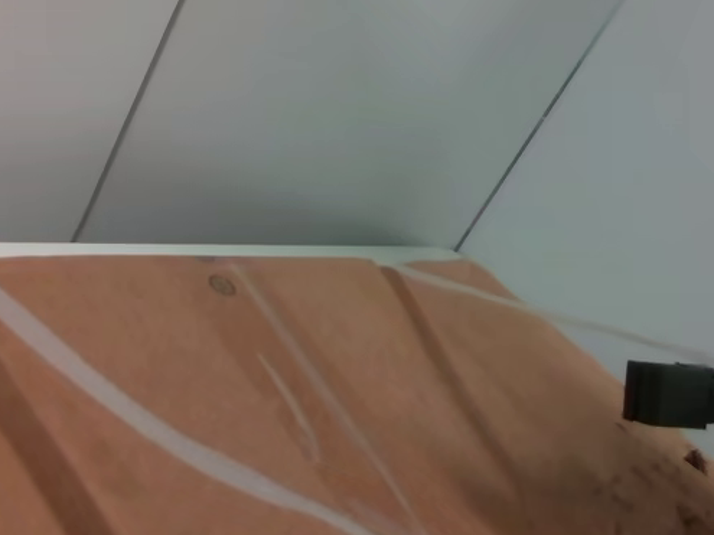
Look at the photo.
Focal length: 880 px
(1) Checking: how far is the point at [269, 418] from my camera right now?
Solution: 48.2 cm
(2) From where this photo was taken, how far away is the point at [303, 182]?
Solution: 77.6 cm
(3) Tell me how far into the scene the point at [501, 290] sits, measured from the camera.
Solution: 87.9 cm
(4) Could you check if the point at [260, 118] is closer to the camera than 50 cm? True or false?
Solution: false
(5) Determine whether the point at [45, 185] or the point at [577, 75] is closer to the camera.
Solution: the point at [45, 185]
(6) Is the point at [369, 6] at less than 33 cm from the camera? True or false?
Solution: false
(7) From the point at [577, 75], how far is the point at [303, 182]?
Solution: 28.9 cm
